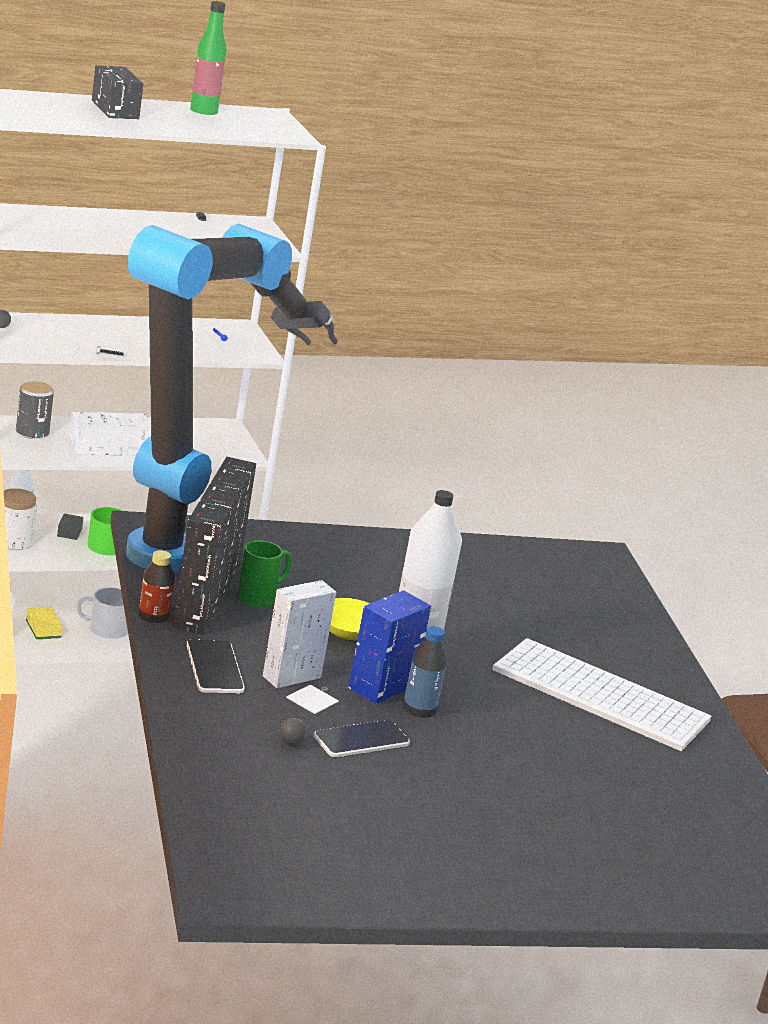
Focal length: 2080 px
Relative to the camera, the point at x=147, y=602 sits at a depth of 352 centimeters.
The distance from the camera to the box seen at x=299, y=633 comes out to 338 centimeters.
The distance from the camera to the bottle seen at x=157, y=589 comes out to 350 centimeters.
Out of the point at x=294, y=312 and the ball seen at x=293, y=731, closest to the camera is the ball seen at x=293, y=731.
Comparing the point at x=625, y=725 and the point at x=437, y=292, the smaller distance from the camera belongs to the point at x=625, y=725.
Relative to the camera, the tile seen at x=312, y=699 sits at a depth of 339 centimeters.
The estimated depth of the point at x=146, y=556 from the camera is 368 centimeters.
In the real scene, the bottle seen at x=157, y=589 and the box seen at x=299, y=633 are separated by 28 centimeters, point to point.
